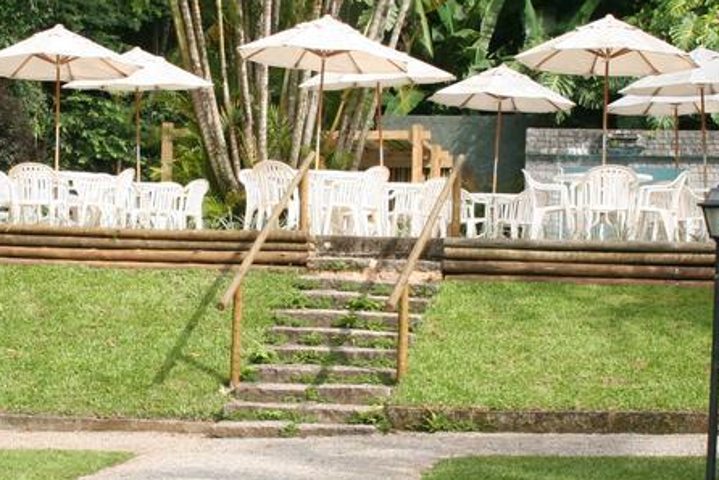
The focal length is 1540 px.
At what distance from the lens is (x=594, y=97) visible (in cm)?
2686

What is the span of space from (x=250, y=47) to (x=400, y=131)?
5.09m

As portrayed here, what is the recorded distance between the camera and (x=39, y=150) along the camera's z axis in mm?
28854

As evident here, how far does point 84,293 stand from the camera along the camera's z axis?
1447cm

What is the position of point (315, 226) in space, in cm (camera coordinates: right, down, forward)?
(-48, -15, 1655)

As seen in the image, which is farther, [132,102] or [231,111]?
[132,102]

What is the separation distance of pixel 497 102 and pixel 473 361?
26.6ft

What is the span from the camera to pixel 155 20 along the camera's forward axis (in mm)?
33143

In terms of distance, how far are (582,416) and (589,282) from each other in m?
3.22

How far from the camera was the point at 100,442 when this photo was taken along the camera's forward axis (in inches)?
448

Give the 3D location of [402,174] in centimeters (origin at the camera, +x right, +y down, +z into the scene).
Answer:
(65, -100, 2361)

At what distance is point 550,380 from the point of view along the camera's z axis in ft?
40.5

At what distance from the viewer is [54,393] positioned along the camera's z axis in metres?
12.4

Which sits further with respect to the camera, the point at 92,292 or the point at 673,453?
the point at 92,292

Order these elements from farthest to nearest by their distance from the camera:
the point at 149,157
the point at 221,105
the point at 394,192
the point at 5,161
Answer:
the point at 149,157 > the point at 5,161 > the point at 221,105 > the point at 394,192

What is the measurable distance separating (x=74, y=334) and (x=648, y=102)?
9.02 meters

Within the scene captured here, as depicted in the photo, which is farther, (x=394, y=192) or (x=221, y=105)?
(x=221, y=105)

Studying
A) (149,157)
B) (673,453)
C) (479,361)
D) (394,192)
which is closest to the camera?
(673,453)

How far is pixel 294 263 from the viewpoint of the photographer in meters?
15.0

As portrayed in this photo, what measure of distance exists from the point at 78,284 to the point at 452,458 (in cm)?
577

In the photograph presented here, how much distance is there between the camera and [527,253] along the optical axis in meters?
14.8

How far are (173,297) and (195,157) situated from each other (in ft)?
24.8

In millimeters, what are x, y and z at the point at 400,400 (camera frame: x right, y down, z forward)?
(319, 1258, 12079)
